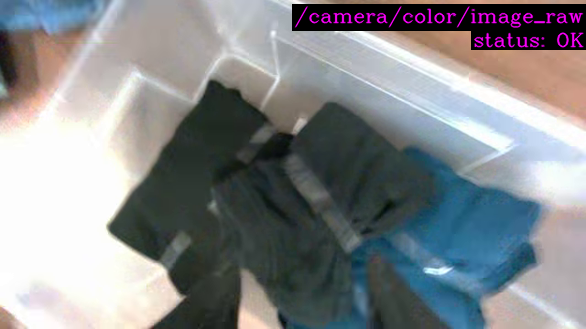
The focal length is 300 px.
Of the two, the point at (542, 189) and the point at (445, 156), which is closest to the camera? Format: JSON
{"result": "point at (542, 189)"}
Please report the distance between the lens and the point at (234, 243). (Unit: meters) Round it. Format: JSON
{"result_m": 0.25}
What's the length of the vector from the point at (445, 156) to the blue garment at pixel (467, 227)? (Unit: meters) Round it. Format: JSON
{"result_m": 0.09}
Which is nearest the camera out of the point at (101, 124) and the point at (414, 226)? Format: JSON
{"result": "point at (414, 226)"}
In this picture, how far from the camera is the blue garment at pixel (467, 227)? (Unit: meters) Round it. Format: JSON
{"result_m": 0.21}
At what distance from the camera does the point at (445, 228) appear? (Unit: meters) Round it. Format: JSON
{"result_m": 0.21}
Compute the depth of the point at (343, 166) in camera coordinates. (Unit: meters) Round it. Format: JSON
{"result_m": 0.24}
